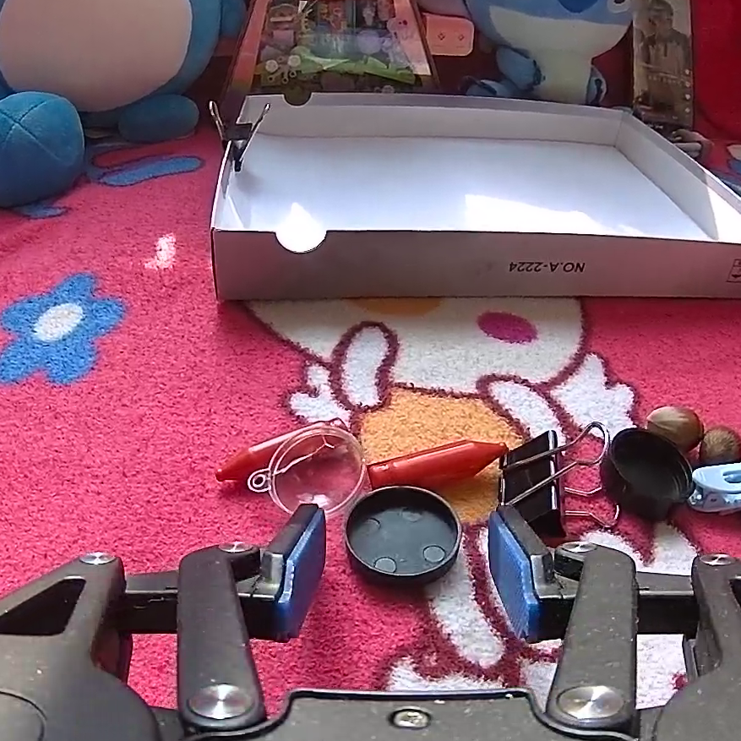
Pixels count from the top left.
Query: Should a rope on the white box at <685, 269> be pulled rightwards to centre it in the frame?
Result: no
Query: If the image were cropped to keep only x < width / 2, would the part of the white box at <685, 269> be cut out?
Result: yes
